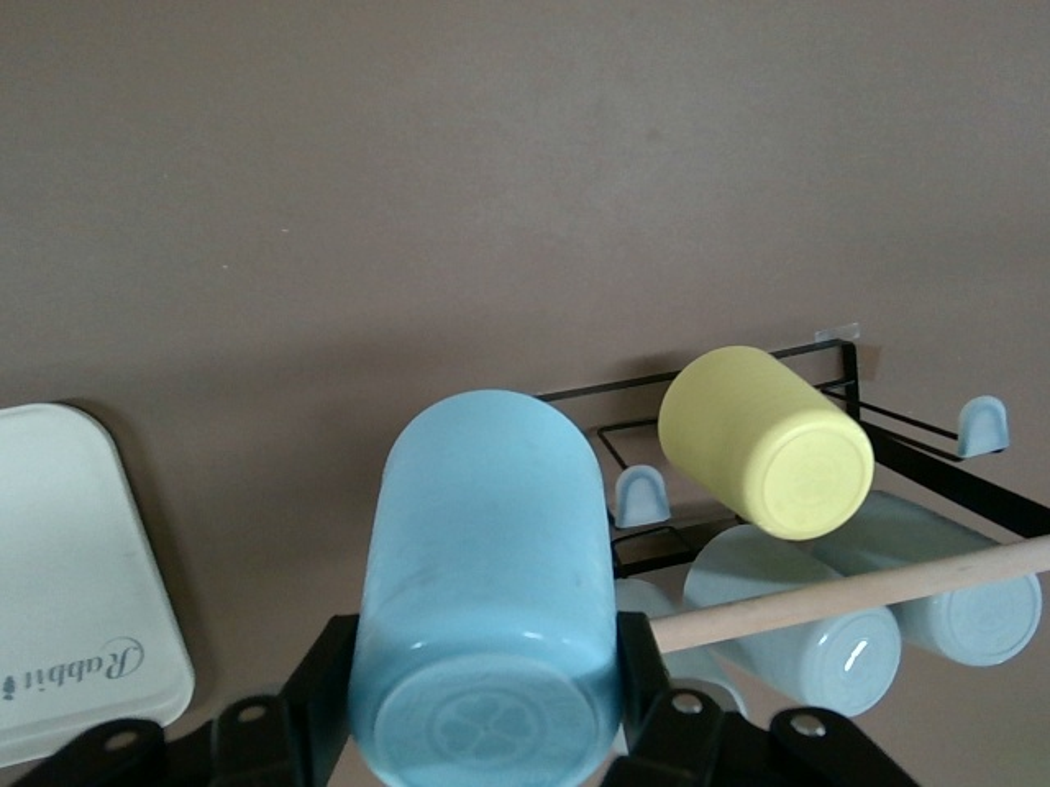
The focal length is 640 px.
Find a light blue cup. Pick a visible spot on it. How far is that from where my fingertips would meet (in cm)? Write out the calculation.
Where the fingertips would meet: pixel (490, 640), depth: about 16.4 cm
Light blue cup: pixel (484, 615), depth: about 11.9 cm
Forward = object depth - fingertip depth = 11.9 - 16.4 = -4.5 cm
Right of the fingertips: about 0.2 cm
Down from the fingertips: about -2.2 cm
Distance = sqrt(forward^2 + right^2 + down^2) = sqrt((-4.5)^2 + 0.2^2 + (-2.2)^2) = 5.0 cm
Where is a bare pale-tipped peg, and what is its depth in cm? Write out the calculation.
Location: (640, 494)
Opposite edges: (633, 465), (644, 525)
Size in pixels = sqrt((644 - 633)^2 + (525 - 465)^2) = 61 px
Actual size: about 2.5 cm
Distance from the camera = focal length * actual size / size in pixels = 640 * 2.5 / 61 = 26.2 cm
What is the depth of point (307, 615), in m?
0.41
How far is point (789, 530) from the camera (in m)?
0.26
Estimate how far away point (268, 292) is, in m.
0.36
